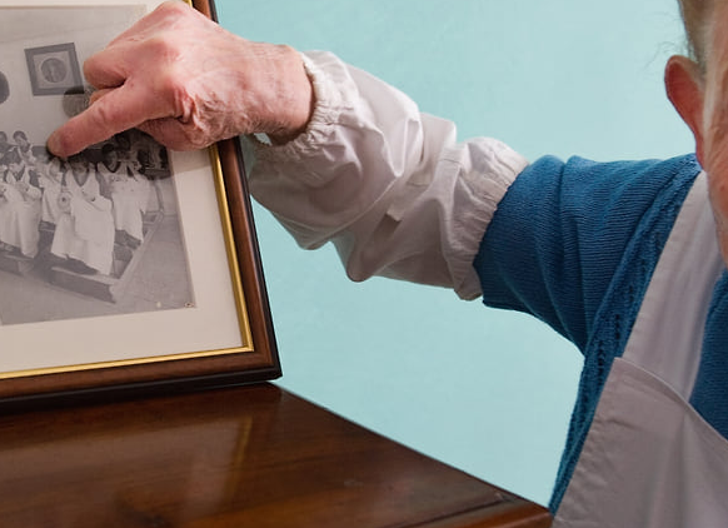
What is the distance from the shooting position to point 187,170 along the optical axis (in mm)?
789

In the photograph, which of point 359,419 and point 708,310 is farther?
point 359,419

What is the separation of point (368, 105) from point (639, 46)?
0.78m

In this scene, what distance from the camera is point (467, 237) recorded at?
98 centimetres

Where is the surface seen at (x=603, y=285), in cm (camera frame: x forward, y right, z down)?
(94, 19, 2)

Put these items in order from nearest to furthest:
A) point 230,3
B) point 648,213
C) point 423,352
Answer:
point 648,213 → point 230,3 → point 423,352

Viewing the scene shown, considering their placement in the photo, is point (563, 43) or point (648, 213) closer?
point (648, 213)

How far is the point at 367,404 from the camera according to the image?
54.8 inches

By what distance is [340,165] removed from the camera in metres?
0.91

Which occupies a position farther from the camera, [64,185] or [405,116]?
[405,116]

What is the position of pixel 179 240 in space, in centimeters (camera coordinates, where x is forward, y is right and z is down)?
(76, -12, -1)

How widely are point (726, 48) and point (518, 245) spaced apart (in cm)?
31

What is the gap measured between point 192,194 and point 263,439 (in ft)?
0.61

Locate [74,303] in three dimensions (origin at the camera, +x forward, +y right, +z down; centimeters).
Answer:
(73, -17, 2)

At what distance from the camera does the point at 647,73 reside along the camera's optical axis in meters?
1.60

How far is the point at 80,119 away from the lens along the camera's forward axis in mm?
739

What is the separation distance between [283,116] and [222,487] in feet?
1.07

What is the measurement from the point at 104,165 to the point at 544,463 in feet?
3.26

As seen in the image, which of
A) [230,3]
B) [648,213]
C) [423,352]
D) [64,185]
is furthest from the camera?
[423,352]

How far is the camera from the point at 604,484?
2.78ft

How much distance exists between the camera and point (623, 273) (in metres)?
0.91

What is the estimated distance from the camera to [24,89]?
76 centimetres

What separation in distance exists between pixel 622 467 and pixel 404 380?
1.95ft
